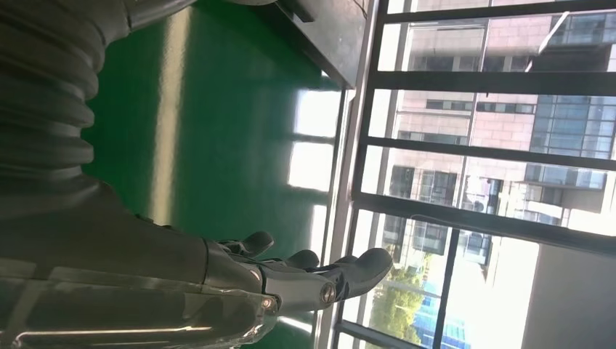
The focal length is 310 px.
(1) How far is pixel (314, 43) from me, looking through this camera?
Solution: 23.3 inches.
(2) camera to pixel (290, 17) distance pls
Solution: 20.3 inches.
